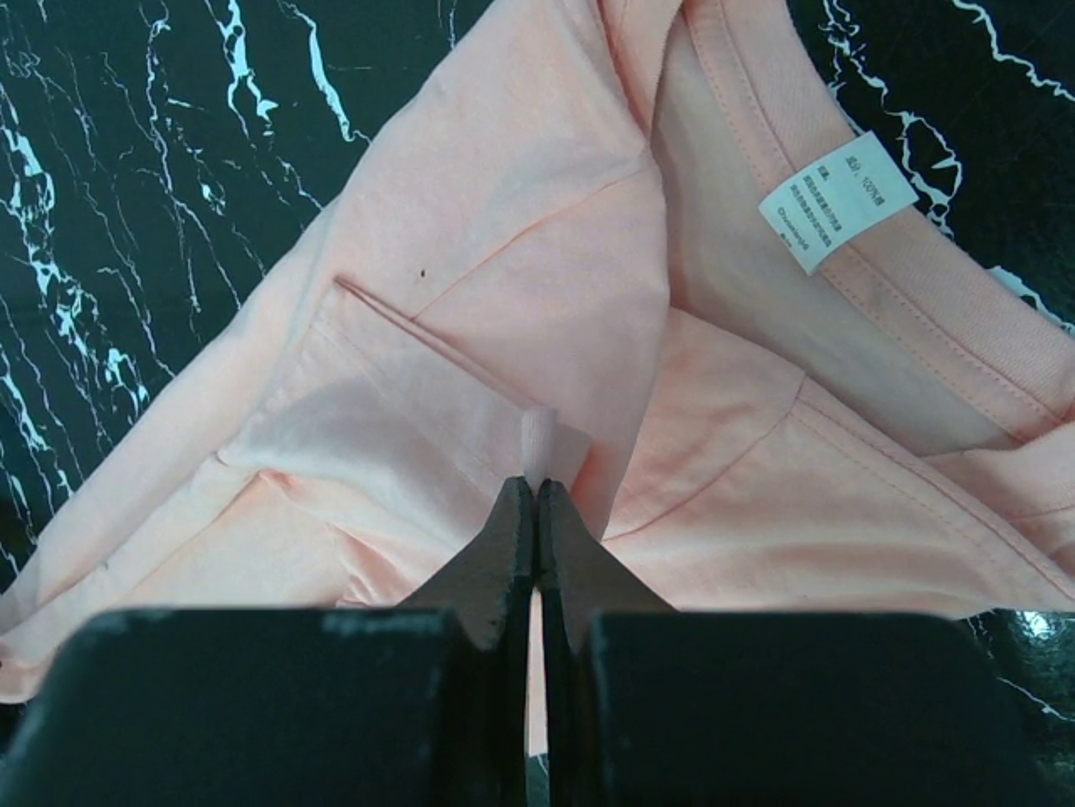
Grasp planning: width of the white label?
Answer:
2.3 cm.
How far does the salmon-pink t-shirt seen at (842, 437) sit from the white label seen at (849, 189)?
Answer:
7.0 cm.
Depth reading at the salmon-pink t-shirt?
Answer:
19.1 cm.
